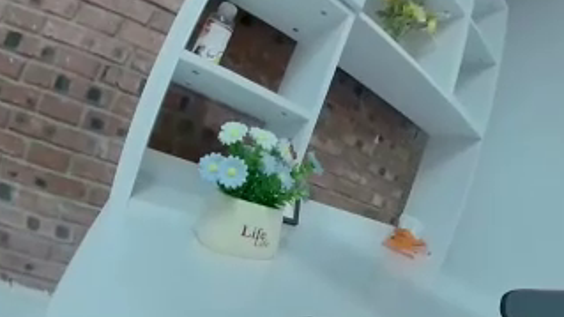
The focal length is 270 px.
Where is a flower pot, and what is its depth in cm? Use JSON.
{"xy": [232, 225], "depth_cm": 34.3}
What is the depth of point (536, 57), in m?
1.04
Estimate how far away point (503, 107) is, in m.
1.12
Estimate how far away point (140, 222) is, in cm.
32.3
